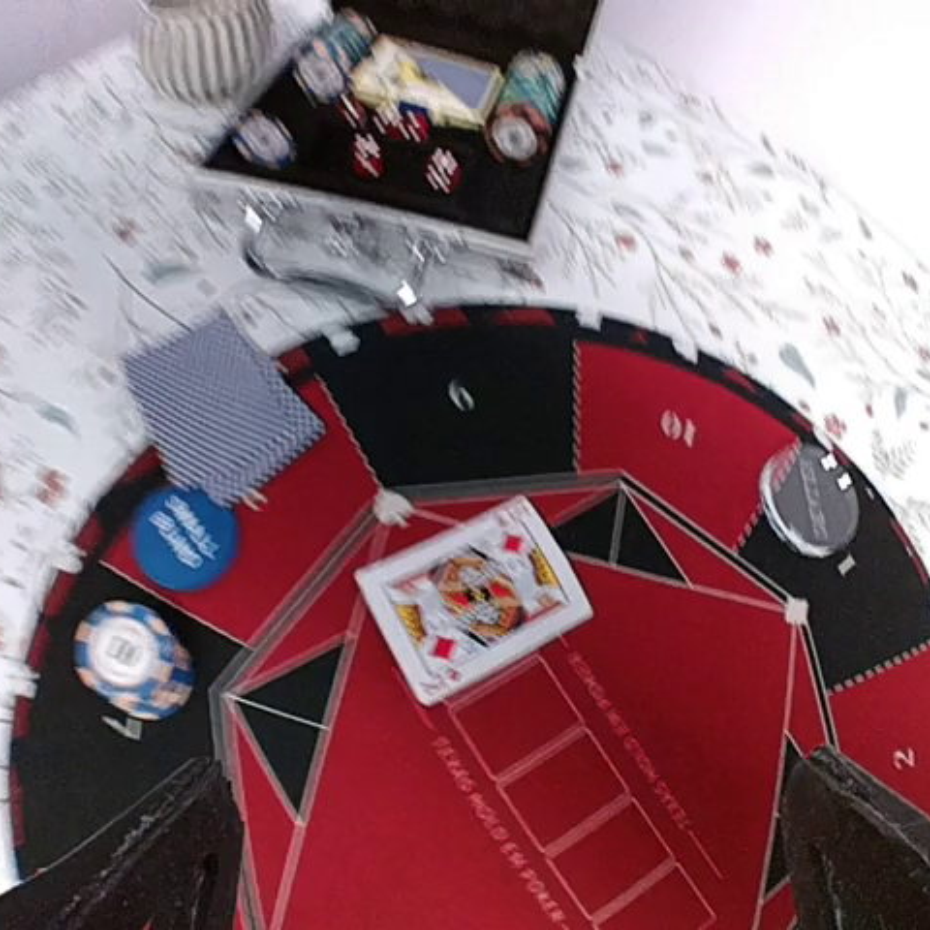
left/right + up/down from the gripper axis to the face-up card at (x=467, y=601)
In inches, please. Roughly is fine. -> left: 1 in, then down: 3 in
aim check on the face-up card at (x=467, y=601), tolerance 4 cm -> no
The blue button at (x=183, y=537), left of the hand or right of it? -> left
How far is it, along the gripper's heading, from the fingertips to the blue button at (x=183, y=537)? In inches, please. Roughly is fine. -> 6 in
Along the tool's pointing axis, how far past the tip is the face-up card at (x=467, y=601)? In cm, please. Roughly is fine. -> 16 cm
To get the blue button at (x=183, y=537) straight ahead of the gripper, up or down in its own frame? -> down
